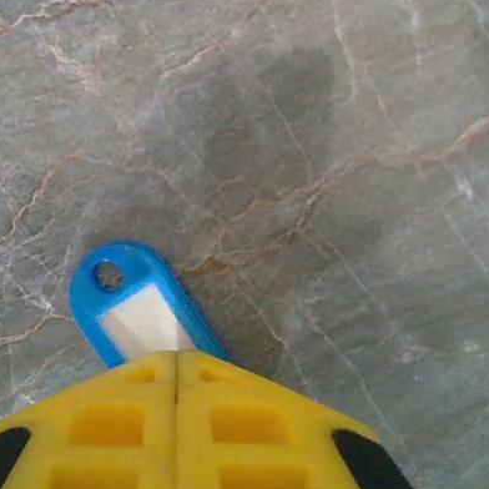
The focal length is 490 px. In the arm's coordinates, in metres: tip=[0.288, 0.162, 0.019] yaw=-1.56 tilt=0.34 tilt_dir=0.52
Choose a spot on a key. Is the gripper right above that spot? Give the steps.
Key: pixel (129, 297)
Spot straight below the gripper: (185, 361)
Gap right in the picture ≈ -0.010 m
Gap up in the picture ≈ 0.014 m
Picture right, in the arm's axes = (cos(yaw), sin(yaw)) = (cos(-1.56), sin(-1.56)) = (0.011, -1.000)
Picture up, in the arm's axes = (-sin(yaw), cos(yaw)) = (1.000, 0.011)
Move = gap right × picture right + gap up × picture up = -0.010 × (0.011, -1.000) + 0.014 × (1.000, 0.011) = (0.014, 0.010) m
New position = tip + move = (0.288, 0.162) + (0.014, 0.010) = (0.302, 0.172) m
Distance to move = √(0.014² + 0.010²) = 0.017 m
Lined up (within 0.02 m)? 0.017 < 0.02, so yes
